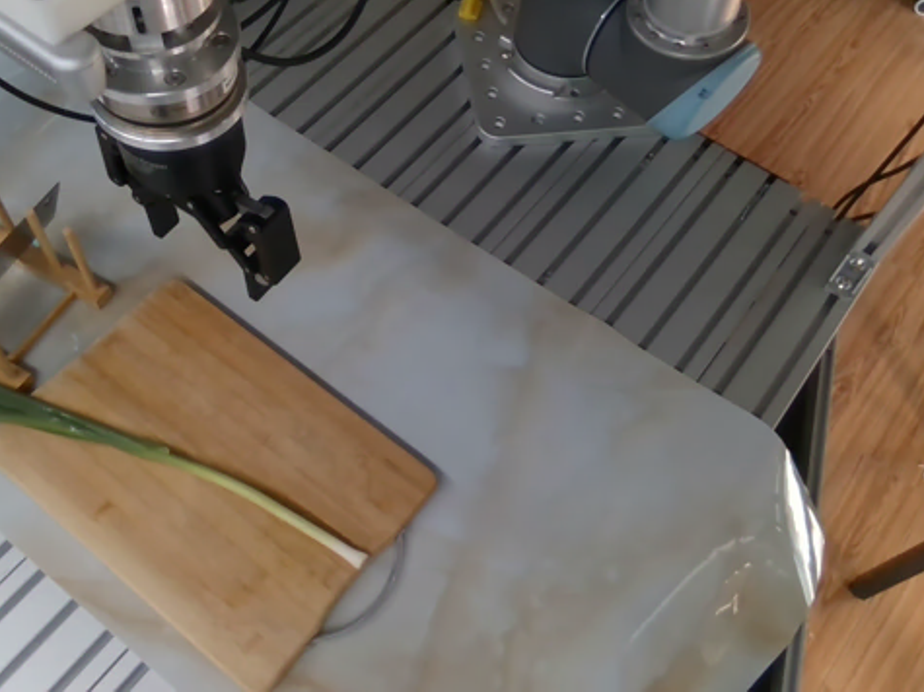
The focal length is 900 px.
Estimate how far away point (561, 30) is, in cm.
93.1
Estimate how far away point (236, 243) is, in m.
0.578
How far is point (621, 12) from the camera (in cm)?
88.6
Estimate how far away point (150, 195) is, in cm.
59.2
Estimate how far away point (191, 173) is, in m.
0.518
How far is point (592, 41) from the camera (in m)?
0.908
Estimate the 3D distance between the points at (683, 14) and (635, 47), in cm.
6.7
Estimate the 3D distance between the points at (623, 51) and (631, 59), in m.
0.015
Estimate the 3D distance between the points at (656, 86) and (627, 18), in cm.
7.0
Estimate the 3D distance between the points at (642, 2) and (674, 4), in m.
0.043
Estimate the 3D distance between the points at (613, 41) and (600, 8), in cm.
3.7
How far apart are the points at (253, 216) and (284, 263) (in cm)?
5.3
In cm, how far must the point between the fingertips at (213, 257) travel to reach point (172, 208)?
4.6
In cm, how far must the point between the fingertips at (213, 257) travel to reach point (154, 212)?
5.1
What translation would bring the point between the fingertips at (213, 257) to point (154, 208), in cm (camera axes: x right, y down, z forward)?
-3.8, -3.3, -1.5
